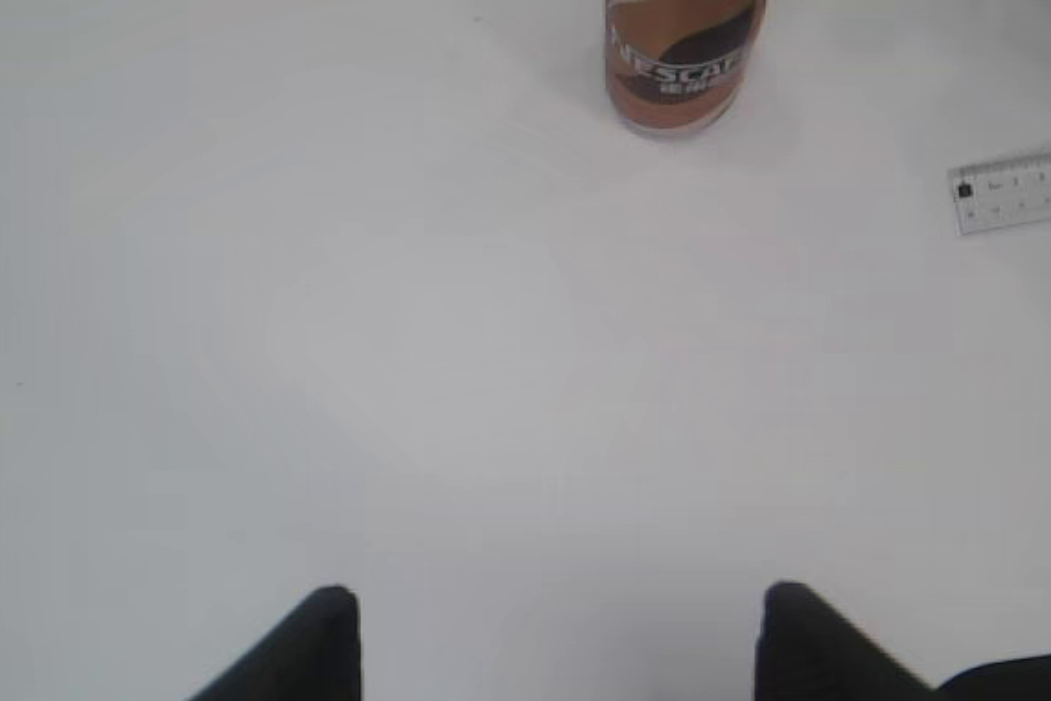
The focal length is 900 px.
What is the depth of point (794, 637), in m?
0.103
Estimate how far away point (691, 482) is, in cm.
37.8
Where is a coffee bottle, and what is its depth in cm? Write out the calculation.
Position in the image: (678, 54)
Edge pixels: (608, 67), (744, 67)
Size in the image = 744 - 608 = 136 px
Actual size ≈ 5.1 cm
Distance from the camera = focal length * actual size / size in the image = 900 * 5.1 / 136 = 33.8 cm
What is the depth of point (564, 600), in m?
0.378
